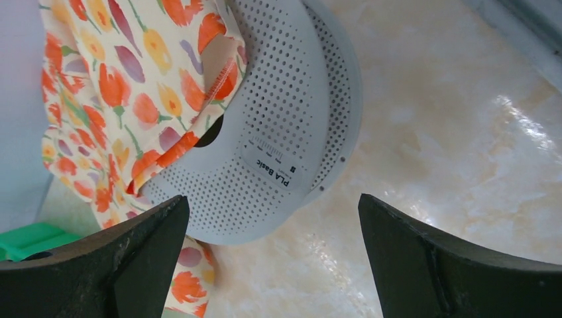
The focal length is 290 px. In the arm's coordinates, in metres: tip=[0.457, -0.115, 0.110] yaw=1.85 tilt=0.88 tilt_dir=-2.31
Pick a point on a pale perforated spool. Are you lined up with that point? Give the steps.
Pale perforated spool: at (240, 205)
Spot straight below the gripper: (295, 190)
Gap right in the image ≈ -0.042 m
Gap up in the image ≈ -0.015 m
Image right, in the arm's axes = (cos(yaw), sin(yaw)) = (cos(1.85), sin(1.85)) = (-0.276, 0.961)
Image up, in the arm's axes = (-sin(yaw), cos(yaw)) = (-0.961, -0.276)
Move = gap right × image right + gap up × image up = -0.042 × (-0.276, 0.961) + (-0.015) × (-0.961, -0.276) = (0.026, -0.036) m
New position = tip + move = (0.457, -0.115) + (0.026, -0.036) = (0.483, -0.151) m
Length of the move = √(0.026² + (-0.036)²) = 0.044 m
Lined up (within 0.02 m)? 0.044 ≥ 0.02, so no
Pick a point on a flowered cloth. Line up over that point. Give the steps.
Flowered cloth: at (145, 63)
Spot straight below the gripper: (295, 190)
Gap right in the image ≈ -0.109 m
Gap up in the image ≈ 0.079 m
Image right, in the arm's axes = (cos(yaw), sin(yaw)) = (cos(1.85), sin(1.85)) = (-0.276, 0.961)
Image up, in the arm's axes = (-sin(yaw), cos(yaw)) = (-0.961, -0.276)
Move = gap right × image right + gap up × image up = -0.109 × (-0.276, 0.961) + 0.079 × (-0.961, -0.276) = (-0.046, -0.127) m
New position = tip + move = (0.457, -0.115) + (-0.046, -0.127) = (0.411, -0.242) m
Length of the move = √((-0.046)² + (-0.127)²) = 0.135 m
Lined up to begin with (within 0.02 m)? 0.135 ≥ 0.02, so no
